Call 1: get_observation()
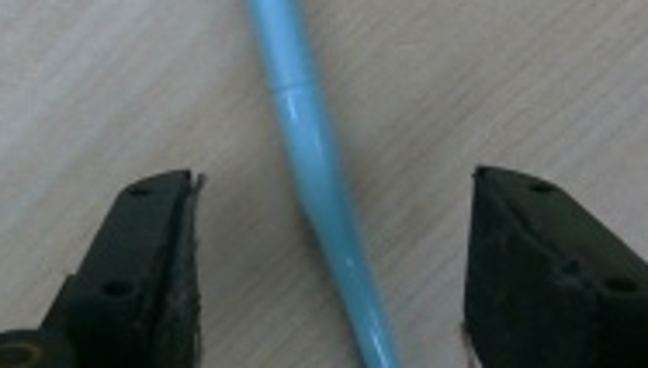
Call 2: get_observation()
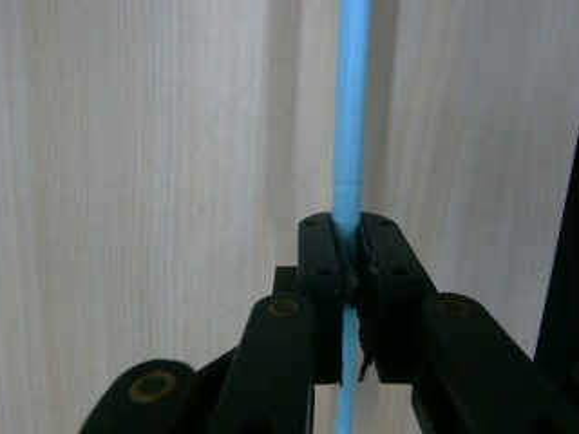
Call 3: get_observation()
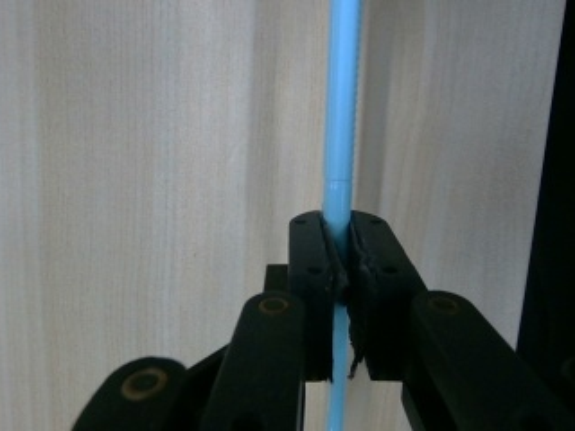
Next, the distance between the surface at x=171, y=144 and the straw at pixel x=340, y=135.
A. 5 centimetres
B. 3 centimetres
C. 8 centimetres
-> C
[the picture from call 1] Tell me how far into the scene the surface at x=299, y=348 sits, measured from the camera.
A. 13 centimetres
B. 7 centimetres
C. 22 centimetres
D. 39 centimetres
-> A
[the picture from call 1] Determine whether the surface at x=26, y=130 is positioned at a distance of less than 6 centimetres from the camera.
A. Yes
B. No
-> B
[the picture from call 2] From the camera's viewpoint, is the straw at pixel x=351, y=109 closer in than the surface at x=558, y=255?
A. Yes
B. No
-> A
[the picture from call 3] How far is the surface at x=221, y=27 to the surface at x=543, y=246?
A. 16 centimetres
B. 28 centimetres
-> A
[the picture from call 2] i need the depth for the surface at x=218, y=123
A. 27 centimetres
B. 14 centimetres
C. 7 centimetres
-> B
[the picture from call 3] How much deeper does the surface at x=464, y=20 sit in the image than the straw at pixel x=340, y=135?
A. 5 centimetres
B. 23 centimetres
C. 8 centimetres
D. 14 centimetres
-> A
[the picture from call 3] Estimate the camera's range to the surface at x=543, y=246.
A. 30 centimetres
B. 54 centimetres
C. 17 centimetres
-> C
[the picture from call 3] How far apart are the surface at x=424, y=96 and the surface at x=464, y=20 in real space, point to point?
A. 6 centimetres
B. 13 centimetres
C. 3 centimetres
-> C
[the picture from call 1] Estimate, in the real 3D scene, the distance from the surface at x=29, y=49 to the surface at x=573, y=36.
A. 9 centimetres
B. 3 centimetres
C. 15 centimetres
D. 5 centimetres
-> A
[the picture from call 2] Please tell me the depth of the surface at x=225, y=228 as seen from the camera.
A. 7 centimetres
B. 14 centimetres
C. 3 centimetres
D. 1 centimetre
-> B
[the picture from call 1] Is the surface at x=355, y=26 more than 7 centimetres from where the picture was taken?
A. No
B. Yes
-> B
